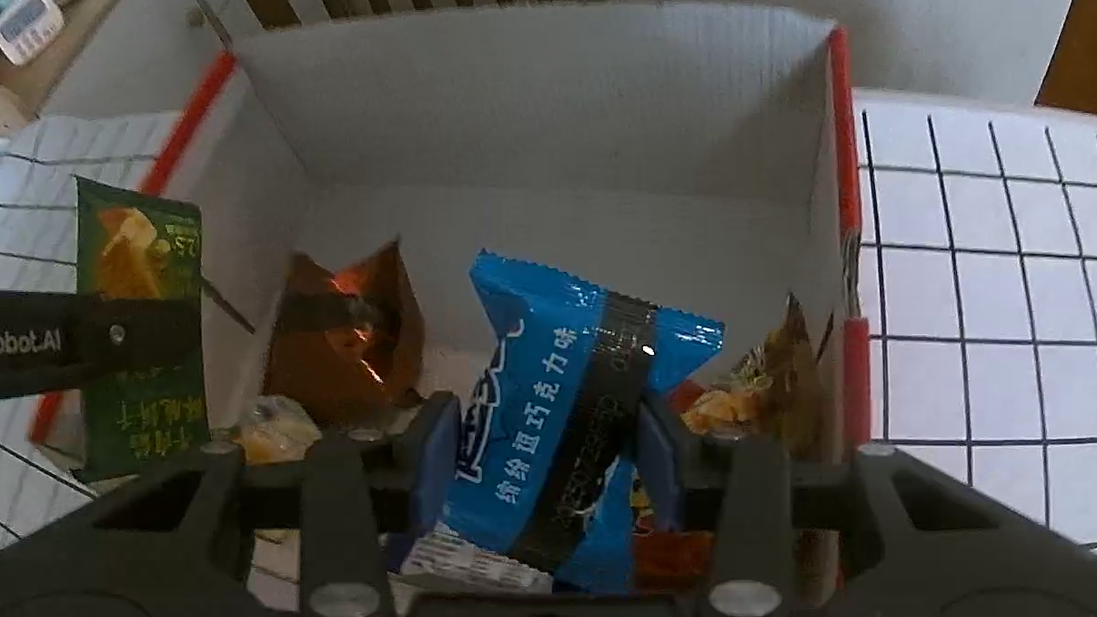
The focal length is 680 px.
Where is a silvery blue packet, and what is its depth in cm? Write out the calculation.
Position in the image: (544, 468)
Edge pixels: (514, 557), (602, 289)
Size in the image = √((602 − 514)² + (557 − 289)²) = 282 px
Real size ≈ 6.2 cm
Distance = focal length × real size / size in the image = 680 × 6.2 / 282 = 15.0 cm
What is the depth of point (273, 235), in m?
0.338
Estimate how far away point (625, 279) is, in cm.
30.5
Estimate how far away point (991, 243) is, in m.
0.277
